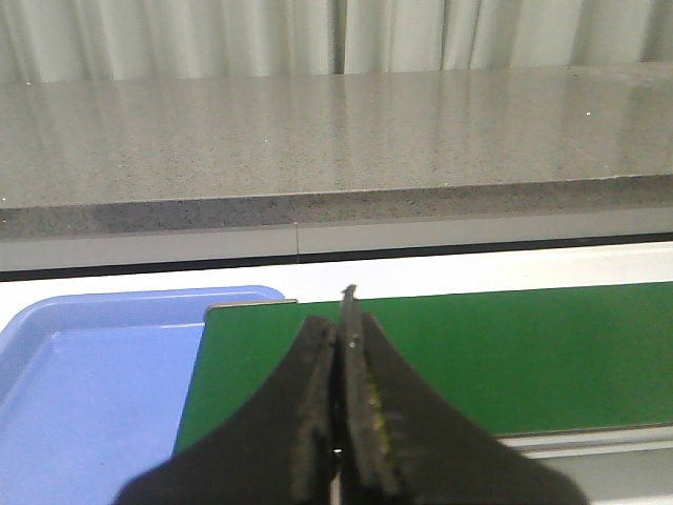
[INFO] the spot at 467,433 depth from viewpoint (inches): 3
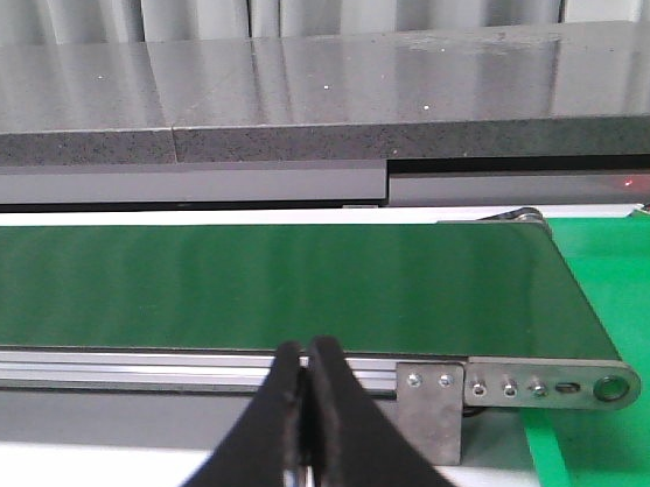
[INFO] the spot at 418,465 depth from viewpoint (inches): 3
